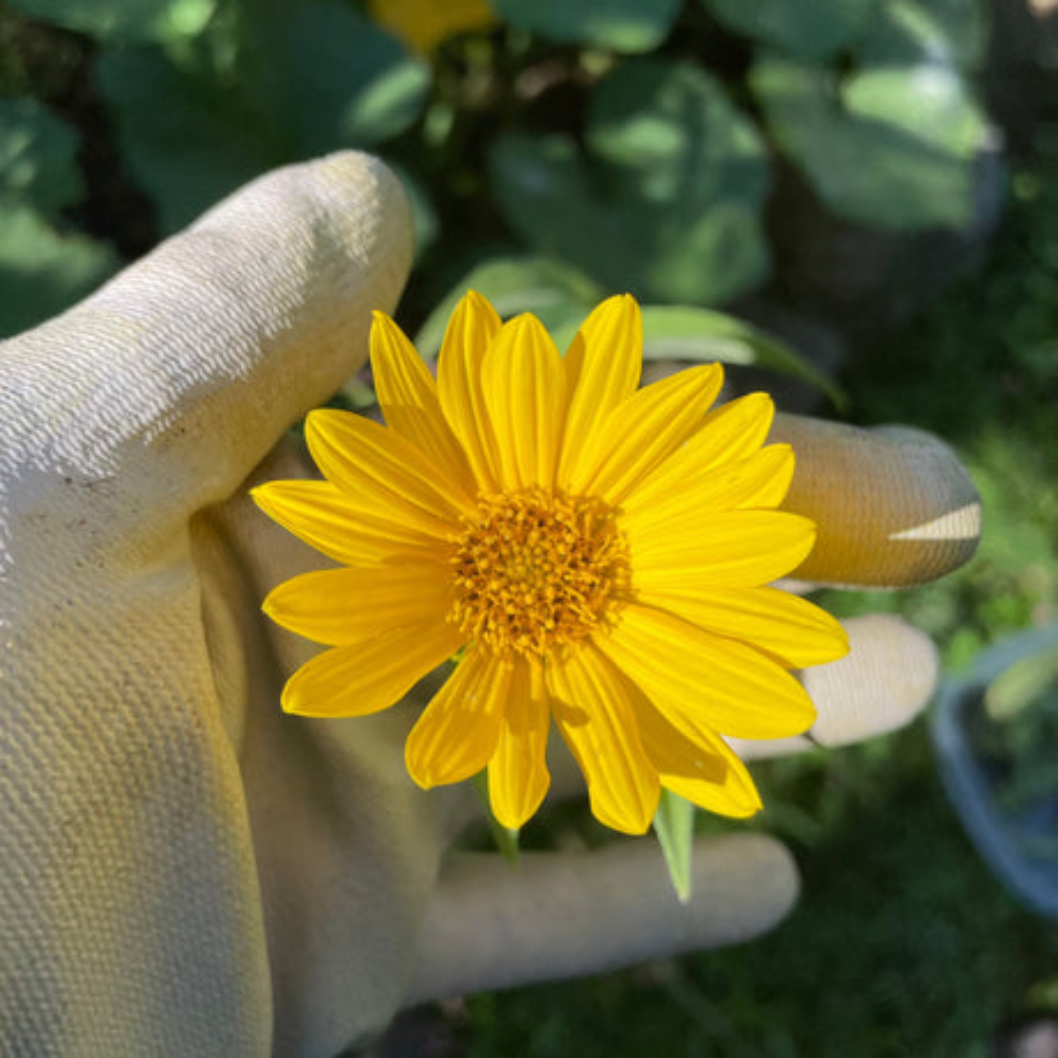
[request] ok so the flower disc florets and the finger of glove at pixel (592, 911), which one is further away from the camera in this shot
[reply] the finger of glove
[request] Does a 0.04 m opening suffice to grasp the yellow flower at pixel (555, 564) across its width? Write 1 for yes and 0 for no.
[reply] 0
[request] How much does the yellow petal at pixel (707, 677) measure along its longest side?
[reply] 0.030 m
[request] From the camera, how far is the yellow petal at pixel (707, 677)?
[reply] 0.199 m
